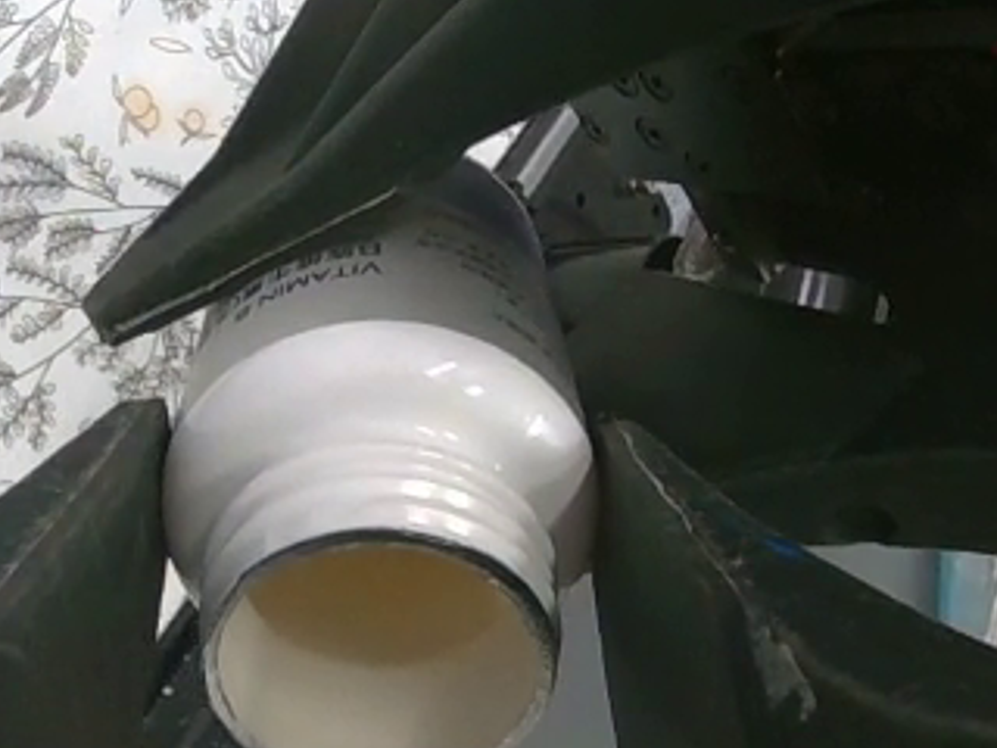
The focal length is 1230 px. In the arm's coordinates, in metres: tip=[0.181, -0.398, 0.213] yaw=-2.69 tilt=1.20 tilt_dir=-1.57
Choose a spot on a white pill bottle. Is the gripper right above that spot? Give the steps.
White pill bottle: at (378, 500)
Going straight down, the gripper lands at: (381, 442)
Offset right in the picture: about -0.024 m
Offset up in the picture: about -0.005 m
Picture right, in the arm's axes = (cos(yaw), sin(yaw)) = (cos(-2.69), sin(-2.69)) = (-0.900, -0.436)
Picture up, in the arm's axes = (-sin(yaw), cos(yaw)) = (0.436, -0.900)
Move = offset right * picture right + offset up * picture up = -0.024 * (-0.900, -0.436) + (-0.005) * (0.436, -0.900) = (0.019, 0.015) m
New position = tip + move = (0.181, -0.398) + (0.019, 0.015) = (0.200, -0.383) m
Length of the move = sqrt(0.019^2 + 0.015^2) = 0.024 m
Lined up (within 0.02 m)? 0.024 >= 0.02, so no
